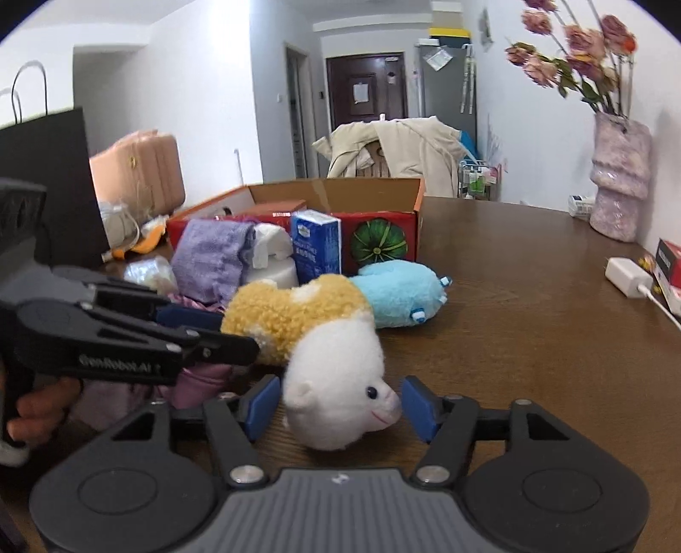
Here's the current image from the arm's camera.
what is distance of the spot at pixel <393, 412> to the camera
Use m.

0.143 m

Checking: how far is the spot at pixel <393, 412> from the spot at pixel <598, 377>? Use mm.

165 mm

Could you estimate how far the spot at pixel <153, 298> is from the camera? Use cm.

19.2 cm

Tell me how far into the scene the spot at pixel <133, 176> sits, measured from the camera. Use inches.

22.8 in

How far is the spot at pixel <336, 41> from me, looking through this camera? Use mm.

3304 mm

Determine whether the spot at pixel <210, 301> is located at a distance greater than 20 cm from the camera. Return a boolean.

True

